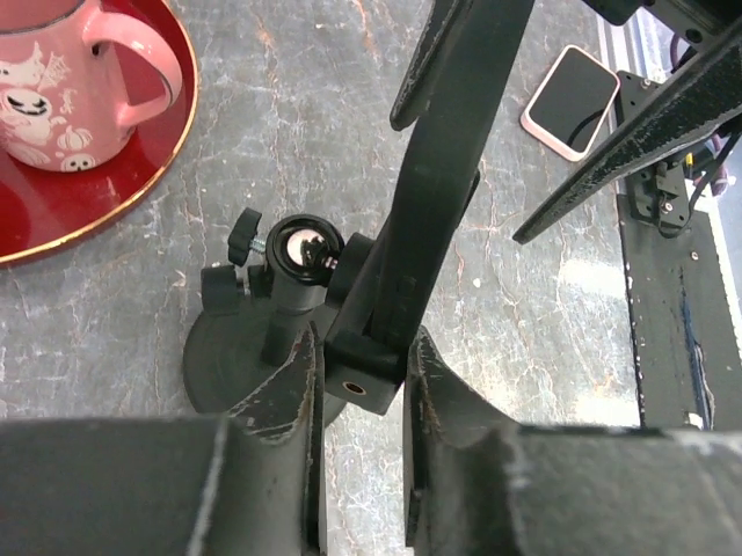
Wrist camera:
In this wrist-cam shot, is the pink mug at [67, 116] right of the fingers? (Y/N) N
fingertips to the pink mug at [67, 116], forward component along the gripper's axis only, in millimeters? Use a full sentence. The pink mug at [67, 116] lies ahead of the gripper tips, along the gripper axis, by 161 mm.
